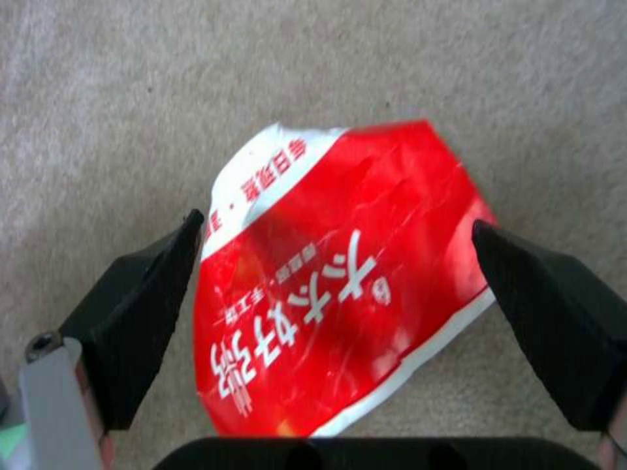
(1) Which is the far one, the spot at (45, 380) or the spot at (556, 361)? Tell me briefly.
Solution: I'd go with the spot at (556, 361).
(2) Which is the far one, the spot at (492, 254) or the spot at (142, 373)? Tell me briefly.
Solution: I'd go with the spot at (492, 254).
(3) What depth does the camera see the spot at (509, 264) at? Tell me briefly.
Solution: The camera is 4.0 in from the spot at (509, 264).
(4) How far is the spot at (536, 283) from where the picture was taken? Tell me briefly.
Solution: 3.5 in.
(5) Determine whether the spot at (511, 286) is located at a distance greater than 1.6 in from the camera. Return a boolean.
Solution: True
